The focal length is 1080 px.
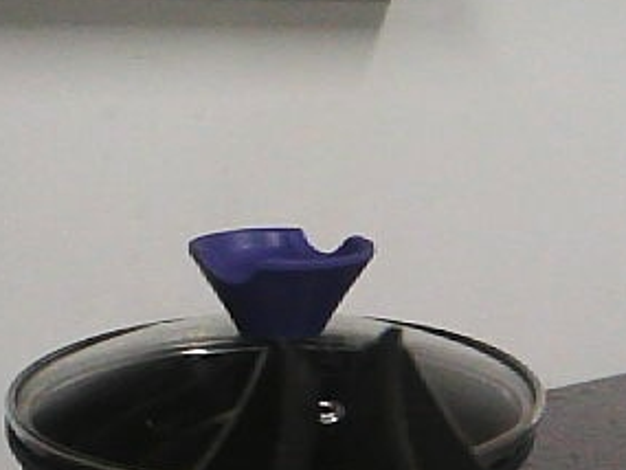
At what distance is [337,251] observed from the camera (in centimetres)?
37.0

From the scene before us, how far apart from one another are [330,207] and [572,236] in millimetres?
203

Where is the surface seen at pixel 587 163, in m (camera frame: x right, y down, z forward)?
(0.196, -0.051, 0.766)

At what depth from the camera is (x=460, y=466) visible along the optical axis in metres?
0.083

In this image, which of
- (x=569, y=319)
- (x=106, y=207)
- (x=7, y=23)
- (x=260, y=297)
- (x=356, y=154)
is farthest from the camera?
(x=569, y=319)

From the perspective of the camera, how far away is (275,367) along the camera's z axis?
104 millimetres

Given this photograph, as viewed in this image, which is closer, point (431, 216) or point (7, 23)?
point (7, 23)

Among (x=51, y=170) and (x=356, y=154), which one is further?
(x=356, y=154)

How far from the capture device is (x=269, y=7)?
2.031ft

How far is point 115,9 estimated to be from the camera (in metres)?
0.574

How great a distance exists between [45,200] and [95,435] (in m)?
0.257

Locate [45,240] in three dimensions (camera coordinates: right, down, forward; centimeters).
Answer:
(-14.2, 0.2, 58.1)

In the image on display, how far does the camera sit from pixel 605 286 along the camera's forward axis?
0.795 meters

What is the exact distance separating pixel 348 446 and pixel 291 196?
0.551 metres

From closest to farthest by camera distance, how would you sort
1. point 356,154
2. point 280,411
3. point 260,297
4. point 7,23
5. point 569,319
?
point 280,411 < point 260,297 < point 7,23 < point 356,154 < point 569,319

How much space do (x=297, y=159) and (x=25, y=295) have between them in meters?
0.175

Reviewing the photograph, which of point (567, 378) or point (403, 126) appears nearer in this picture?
point (403, 126)

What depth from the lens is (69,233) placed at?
58.7 centimetres

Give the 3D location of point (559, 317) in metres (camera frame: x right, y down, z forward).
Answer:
(0.175, 0.058, 0.778)

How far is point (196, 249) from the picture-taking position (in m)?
0.360

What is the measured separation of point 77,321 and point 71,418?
0.254 metres

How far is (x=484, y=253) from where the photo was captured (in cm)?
73.4

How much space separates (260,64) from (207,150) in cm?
5.9
